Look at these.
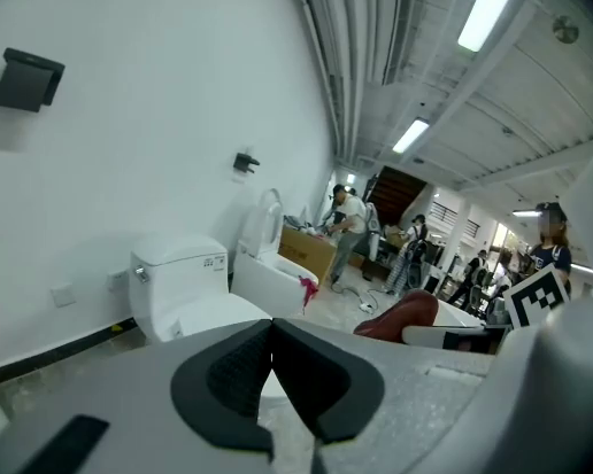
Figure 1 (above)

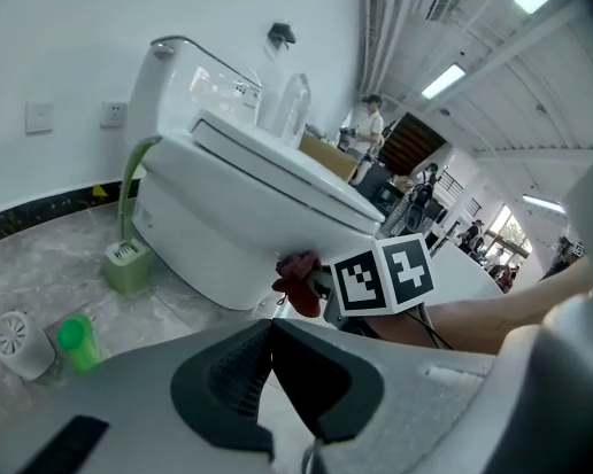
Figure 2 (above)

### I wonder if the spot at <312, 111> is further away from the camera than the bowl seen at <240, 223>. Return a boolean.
True

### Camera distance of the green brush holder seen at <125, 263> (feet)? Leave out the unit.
1.0

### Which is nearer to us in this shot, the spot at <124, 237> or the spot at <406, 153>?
spot at <124, 237>

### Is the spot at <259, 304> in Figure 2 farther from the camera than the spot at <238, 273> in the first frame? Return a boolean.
False

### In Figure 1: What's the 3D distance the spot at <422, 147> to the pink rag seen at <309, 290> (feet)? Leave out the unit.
11.8

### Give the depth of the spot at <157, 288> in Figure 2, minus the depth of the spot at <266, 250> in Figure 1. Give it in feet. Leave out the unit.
-3.3

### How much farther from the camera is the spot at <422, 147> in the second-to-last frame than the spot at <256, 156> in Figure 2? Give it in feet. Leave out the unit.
8.6

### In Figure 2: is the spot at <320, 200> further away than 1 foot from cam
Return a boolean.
False

